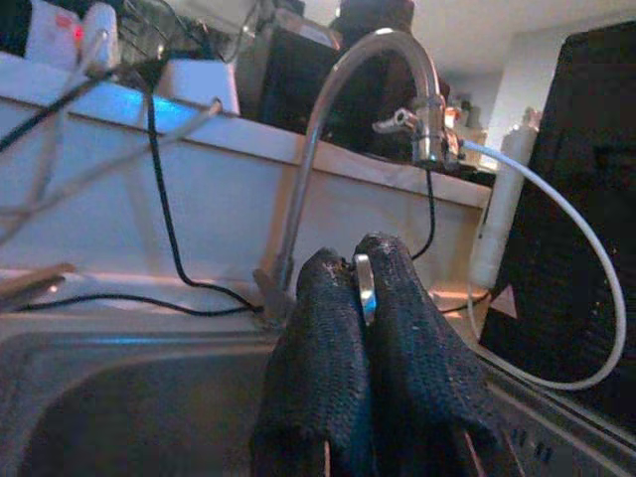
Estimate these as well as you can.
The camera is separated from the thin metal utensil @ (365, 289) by 7.6 centimetres.
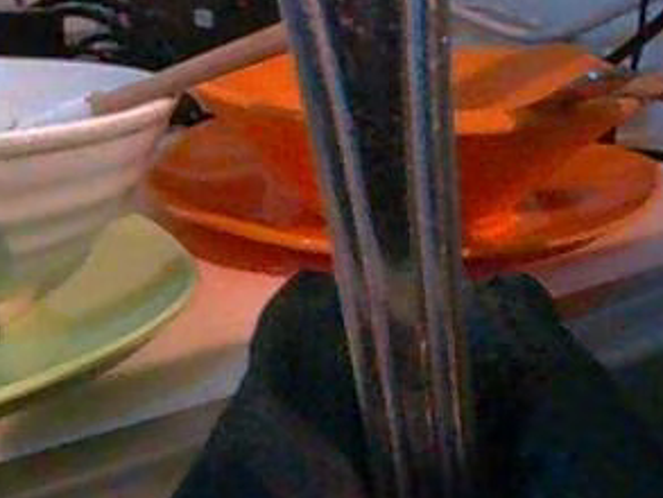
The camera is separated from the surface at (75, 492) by 20.0 centimetres.
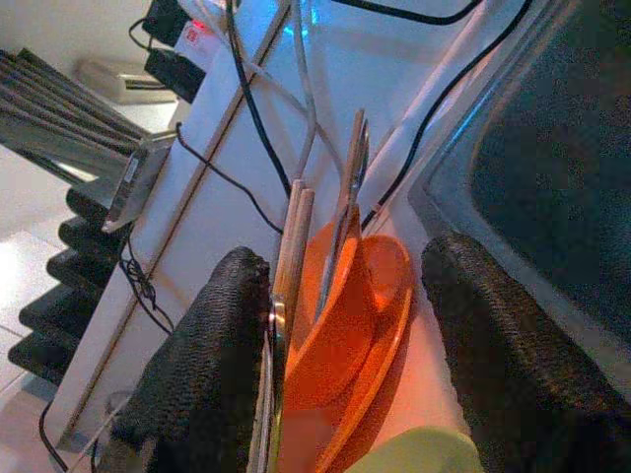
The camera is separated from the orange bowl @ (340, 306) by 23.2 centimetres.
